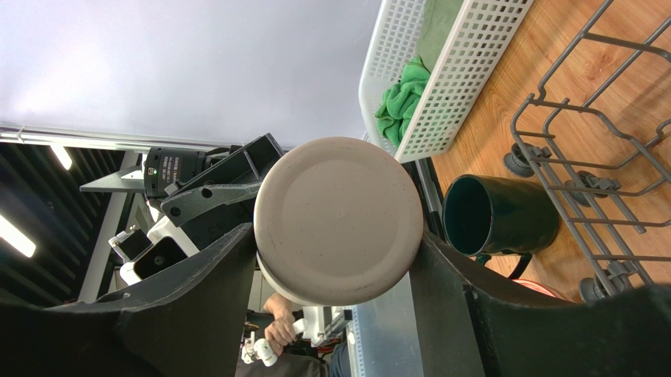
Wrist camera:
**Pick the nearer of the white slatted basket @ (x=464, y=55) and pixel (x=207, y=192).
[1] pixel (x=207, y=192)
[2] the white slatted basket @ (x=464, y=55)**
[1]

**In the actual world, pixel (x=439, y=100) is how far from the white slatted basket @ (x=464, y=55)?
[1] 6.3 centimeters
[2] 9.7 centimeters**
[1]

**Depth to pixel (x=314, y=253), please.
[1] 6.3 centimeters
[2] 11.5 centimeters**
[2]

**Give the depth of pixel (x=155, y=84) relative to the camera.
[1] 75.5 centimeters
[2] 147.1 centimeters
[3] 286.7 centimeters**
[1]

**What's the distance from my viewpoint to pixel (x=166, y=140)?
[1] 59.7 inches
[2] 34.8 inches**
[2]

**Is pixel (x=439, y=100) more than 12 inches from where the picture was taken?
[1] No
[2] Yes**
[2]

